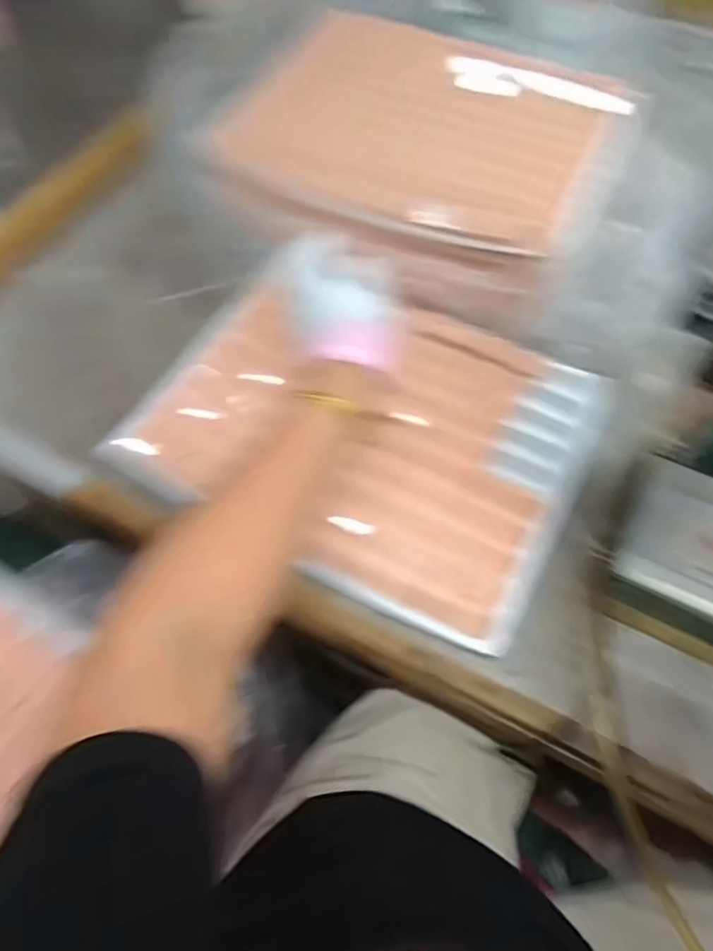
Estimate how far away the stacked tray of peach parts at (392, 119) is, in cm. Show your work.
Edges: (249, 85), (610, 182)
Real size ≈ 40.0 cm
Apparent size = √((610 - 249)² + (182 - 85)²) = 374 px
Focal length ≈ 550 px
Depth = focal length × real size / apparent size = 550 × 40.0 / 374 = 58.8 cm
